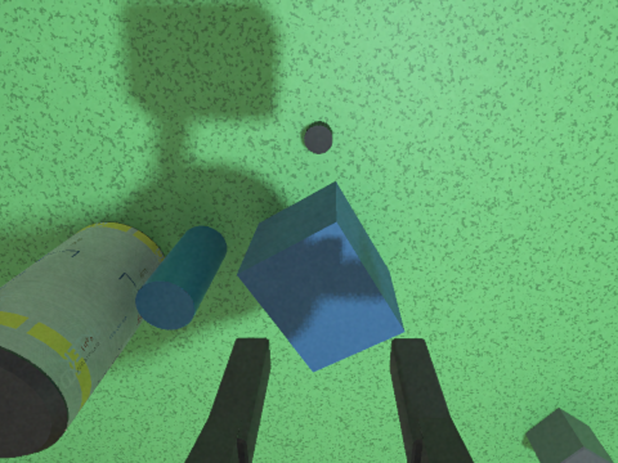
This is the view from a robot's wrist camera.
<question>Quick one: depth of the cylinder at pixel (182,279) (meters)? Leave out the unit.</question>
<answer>0.208</answer>
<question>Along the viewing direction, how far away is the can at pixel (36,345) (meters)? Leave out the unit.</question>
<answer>0.169</answer>
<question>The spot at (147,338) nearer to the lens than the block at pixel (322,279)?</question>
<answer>no</answer>
